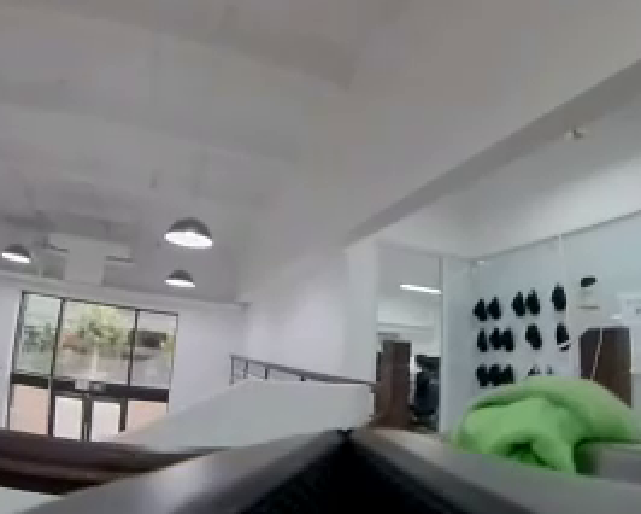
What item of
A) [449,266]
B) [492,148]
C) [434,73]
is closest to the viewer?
[492,148]

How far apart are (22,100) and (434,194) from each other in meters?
4.365

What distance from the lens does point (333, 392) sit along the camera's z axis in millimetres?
2169

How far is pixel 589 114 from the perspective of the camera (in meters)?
1.247

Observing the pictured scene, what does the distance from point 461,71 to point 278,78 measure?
75.36 inches

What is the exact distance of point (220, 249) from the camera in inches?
255.56

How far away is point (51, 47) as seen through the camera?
2.659m

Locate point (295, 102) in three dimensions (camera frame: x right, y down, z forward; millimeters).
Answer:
(-263, -1561, 3503)

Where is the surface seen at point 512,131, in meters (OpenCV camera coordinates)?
(0.860, -0.569, 1.468)

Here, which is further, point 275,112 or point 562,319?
point 275,112

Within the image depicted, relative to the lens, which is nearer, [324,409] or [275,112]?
[324,409]

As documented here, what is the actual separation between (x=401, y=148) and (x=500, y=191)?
7.027 feet

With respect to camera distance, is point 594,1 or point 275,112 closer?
point 594,1

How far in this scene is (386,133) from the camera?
252.3 cm

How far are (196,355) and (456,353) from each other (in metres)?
4.546

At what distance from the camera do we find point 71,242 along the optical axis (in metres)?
5.328

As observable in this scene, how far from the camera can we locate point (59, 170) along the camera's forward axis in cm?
444.2

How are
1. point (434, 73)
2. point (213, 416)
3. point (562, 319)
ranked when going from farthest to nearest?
point (562, 319) → point (434, 73) → point (213, 416)

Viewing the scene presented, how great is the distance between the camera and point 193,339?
6.343 metres

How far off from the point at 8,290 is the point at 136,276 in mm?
2552

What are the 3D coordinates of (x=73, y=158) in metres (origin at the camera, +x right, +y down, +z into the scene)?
(-3.308, -1.315, 4.278)

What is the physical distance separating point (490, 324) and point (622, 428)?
4088 mm

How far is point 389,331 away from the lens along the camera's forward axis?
3778 millimetres
